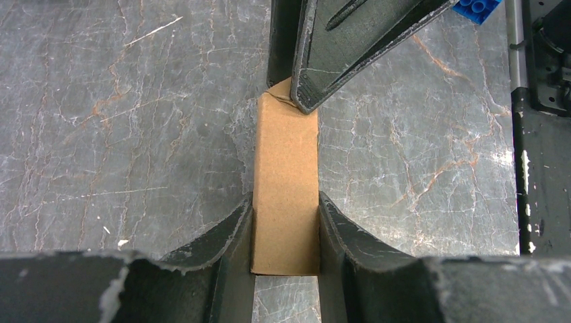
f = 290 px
<question>How much distance separates the camera from the spot at column 464, row 165?</question>
<answer>28 cm</answer>
<question>Please report the distance between the lens and the spot at column 34, row 235.</question>
<answer>23 cm</answer>
<question>If you measured from the camera, would the spot at column 240, row 272 or the spot at column 509, row 252 be closer?</question>
<answer>the spot at column 240, row 272</answer>
<question>Please tell me the depth of the spot at column 170, row 130 as seen from the camera.</question>
<answer>27 cm</answer>
<question>Please tell me the depth of the spot at column 265, row 27 as seen from the camera.</question>
<answer>32 cm</answer>
<question>How far does the camera sit from the spot at column 225, row 96?</question>
<answer>29 cm</answer>
